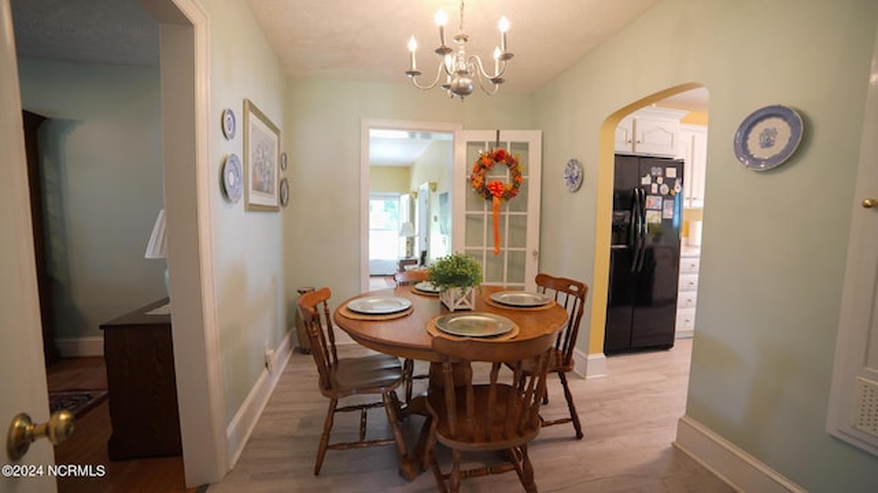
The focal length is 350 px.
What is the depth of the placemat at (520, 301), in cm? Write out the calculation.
Opposite edges: (487, 299), (554, 301)
Actual size ≈ 37.1 cm
Size in the image = √((554 - 487)² + (301 - 299)²) = 67 px
Depth = focal length × actual size / size in the image = 350 × 37.1 / 67 = 193.8 cm
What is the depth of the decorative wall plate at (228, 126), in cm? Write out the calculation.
Opposite edges: (228, 108), (228, 140)
Actual size ≈ 15.9 cm
Size in the image = 140 - 108 = 32 px
Depth = focal length × actual size / size in the image = 350 × 15.9 / 32 = 173.9 cm
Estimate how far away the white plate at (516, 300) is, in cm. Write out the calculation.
Opposite edges: (490, 299), (551, 299)
Actual size ≈ 35.9 cm
Size in the image = 551 - 490 = 61 px
Depth = focal length × actual size / size in the image = 350 × 35.9 / 61 = 206.0 cm
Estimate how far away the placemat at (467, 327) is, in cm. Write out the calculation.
Opposite edges: (427, 326), (516, 326)
Actual size ≈ 38.1 cm
Size in the image = 516 - 427 = 89 px
Depth = focal length × actual size / size in the image = 350 × 38.1 / 89 = 149.8 cm
